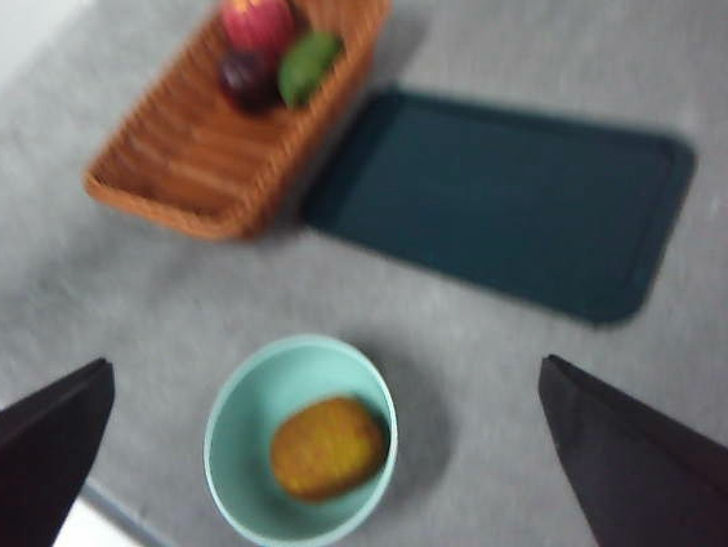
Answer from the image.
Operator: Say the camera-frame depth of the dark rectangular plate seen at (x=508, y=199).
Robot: About 43.9 cm from the camera.
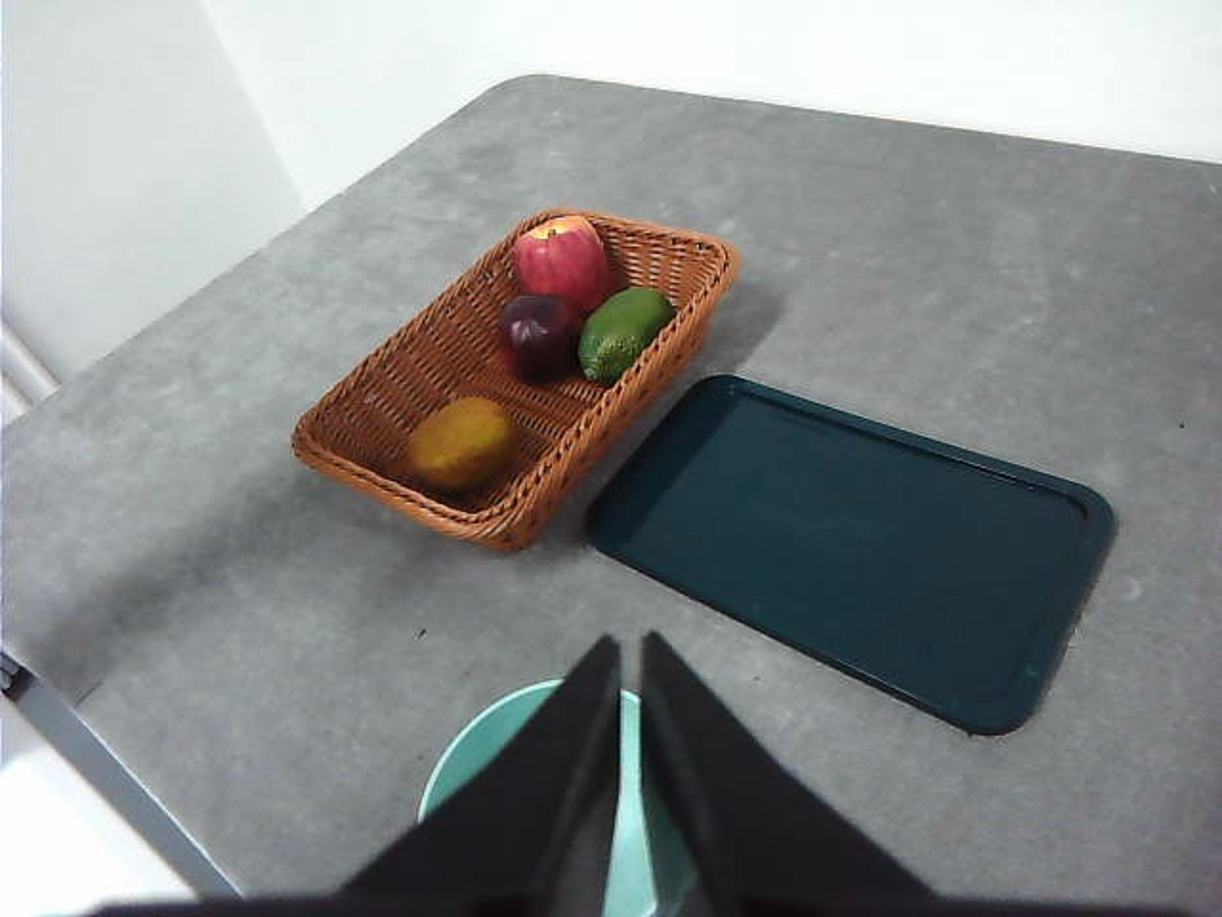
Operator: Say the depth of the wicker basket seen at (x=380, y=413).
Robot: About 60.1 cm from the camera.
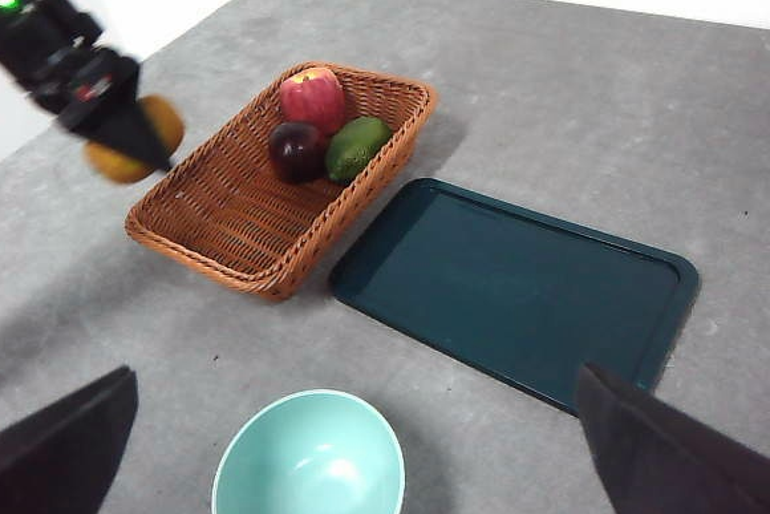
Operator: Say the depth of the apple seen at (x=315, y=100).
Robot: About 61.4 cm from the camera.
